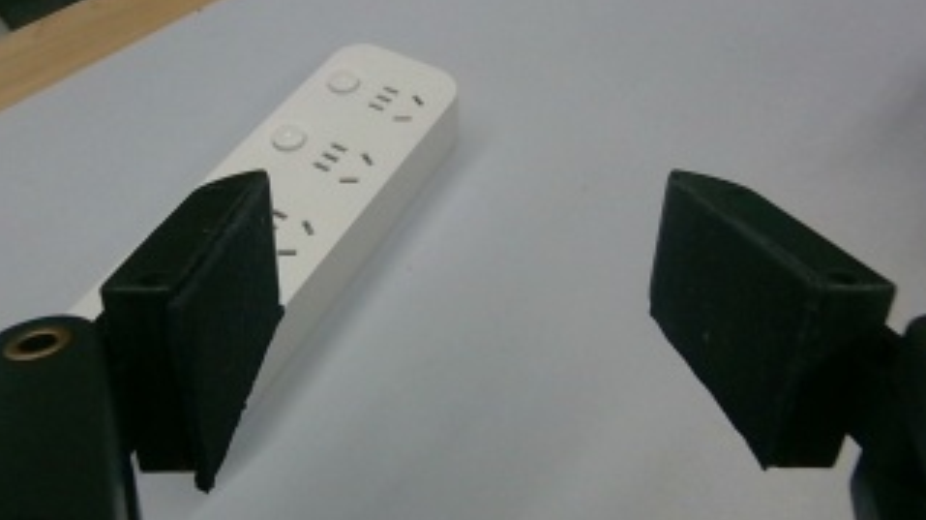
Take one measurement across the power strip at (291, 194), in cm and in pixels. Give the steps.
Real span ~ 7.4 cm
Opposite edges: (235, 151), (368, 254)
Apparent span = sqrt((368 - 235)**2 + (254 - 151)**2) = 168 px
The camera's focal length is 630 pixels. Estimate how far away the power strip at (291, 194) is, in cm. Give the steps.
Distance from the camera = focal length * real span / apparent span = 630 * 7.4 / 168 = 27.8 cm
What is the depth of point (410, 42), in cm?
36.7
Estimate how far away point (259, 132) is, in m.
0.28
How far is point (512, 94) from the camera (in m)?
0.34
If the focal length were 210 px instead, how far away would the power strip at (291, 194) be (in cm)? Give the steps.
Distance from the camera = focal length * real span / apparent span = 210 * 7.4 / 168 = 9.2 cm
